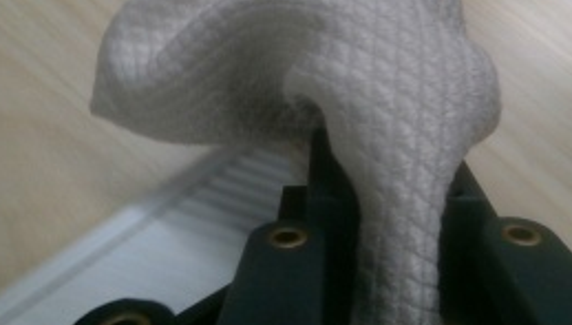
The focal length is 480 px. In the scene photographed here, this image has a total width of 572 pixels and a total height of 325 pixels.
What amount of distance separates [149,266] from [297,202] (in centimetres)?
6.4

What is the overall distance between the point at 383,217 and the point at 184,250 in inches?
3.02

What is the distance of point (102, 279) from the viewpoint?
13.1cm

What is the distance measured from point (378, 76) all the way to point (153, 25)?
0.148ft

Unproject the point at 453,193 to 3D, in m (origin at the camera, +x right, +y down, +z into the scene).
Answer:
(0.027, 0.005, 0.076)

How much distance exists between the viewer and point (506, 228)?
0.070 metres

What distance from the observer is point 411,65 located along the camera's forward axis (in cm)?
7.5

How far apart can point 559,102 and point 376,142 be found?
0.132 metres

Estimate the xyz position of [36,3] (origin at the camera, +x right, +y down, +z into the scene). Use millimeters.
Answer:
(-85, -55, 170)

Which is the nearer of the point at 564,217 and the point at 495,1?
the point at 564,217

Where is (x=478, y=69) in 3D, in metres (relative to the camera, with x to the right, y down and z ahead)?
(0.033, -0.016, 0.078)

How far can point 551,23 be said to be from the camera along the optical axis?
0.617 ft

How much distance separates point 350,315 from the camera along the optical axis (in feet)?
0.257

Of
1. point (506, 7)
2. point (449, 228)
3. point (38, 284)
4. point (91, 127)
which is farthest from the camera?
point (506, 7)

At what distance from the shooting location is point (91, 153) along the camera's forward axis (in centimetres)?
14.7

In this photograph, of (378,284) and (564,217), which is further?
(564,217)

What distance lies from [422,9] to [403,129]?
0.023 metres

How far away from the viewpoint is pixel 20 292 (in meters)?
0.129

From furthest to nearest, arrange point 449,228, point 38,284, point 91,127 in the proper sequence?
point 91,127 → point 38,284 → point 449,228

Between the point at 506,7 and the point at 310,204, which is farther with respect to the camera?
the point at 506,7

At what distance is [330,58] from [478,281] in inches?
1.63

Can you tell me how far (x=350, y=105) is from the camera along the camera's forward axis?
0.076m

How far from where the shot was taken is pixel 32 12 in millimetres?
168
